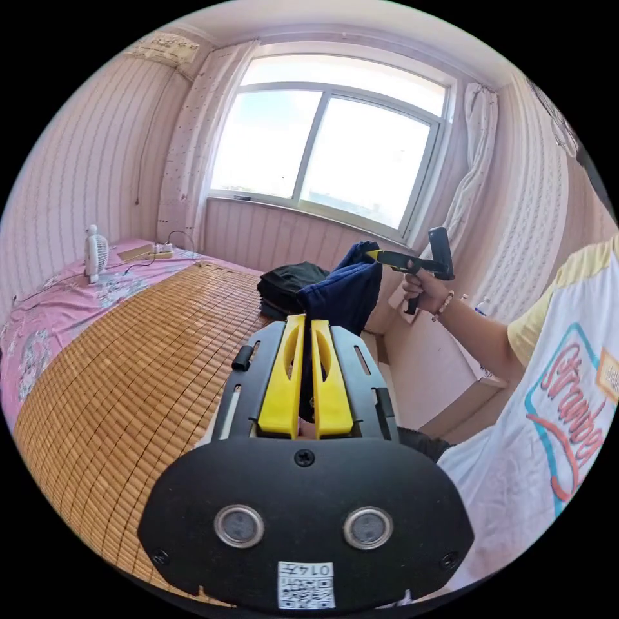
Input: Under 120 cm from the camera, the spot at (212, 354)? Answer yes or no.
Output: Yes
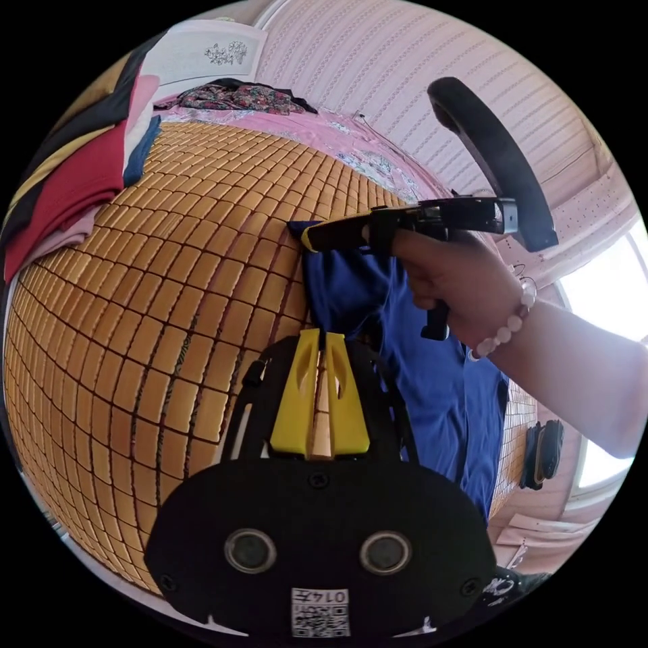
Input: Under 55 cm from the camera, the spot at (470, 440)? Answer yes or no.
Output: Yes
